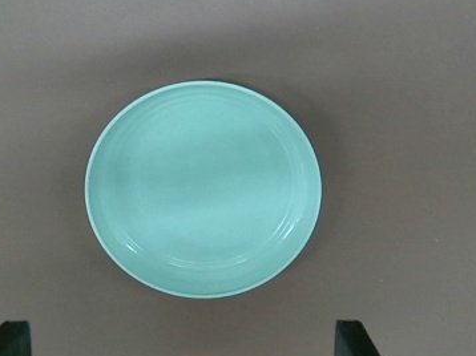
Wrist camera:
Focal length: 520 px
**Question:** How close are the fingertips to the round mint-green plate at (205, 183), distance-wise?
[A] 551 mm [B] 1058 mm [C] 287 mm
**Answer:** C

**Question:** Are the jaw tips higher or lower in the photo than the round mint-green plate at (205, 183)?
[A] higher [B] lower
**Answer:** B

